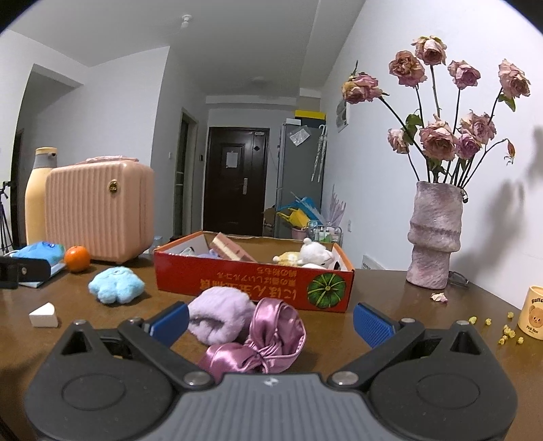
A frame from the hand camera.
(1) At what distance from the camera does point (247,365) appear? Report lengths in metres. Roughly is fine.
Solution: 0.18 m
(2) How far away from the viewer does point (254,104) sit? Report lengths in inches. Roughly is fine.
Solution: 167 in
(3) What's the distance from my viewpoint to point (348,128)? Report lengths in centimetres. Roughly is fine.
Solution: 194 cm
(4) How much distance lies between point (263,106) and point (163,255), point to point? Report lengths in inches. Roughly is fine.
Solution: 186 in
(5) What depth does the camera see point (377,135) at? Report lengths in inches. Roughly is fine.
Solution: 52 in
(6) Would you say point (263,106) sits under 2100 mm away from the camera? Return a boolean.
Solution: False
